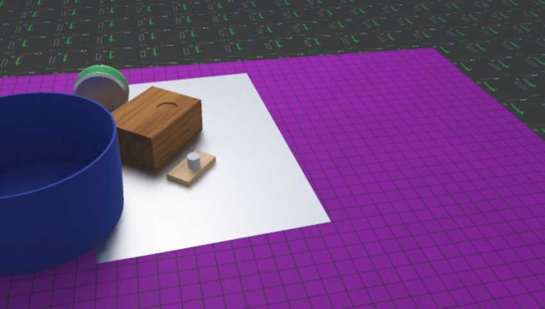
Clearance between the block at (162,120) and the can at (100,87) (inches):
1.1
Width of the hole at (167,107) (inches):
1.2
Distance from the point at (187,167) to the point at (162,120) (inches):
3.2
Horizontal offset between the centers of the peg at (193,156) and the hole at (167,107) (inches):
3.9
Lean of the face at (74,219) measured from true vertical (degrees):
2
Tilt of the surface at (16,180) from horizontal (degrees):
0
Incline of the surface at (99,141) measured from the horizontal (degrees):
88
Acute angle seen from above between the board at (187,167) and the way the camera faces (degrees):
26
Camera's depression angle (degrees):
35
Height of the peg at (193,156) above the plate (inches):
0.7
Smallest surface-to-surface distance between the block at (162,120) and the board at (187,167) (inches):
1.1
